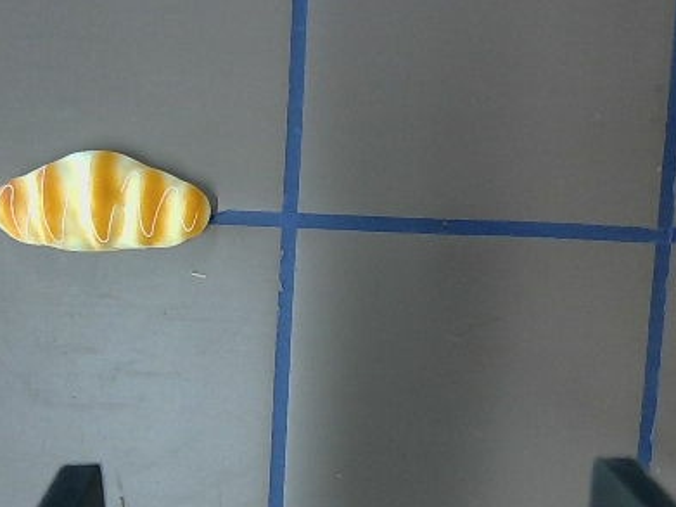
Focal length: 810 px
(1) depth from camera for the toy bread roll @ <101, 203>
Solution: 46 centimeters.
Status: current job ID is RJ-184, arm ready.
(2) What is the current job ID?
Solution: The current job ID is RJ-184.
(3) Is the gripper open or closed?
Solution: It is open.
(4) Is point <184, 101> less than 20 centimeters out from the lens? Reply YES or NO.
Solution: NO.
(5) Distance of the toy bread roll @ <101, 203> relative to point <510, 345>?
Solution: 26 centimeters.
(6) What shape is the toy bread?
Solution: It is a long, rounded loaf shape that narrows toward its ends.
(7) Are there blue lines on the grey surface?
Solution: Yes, there are.
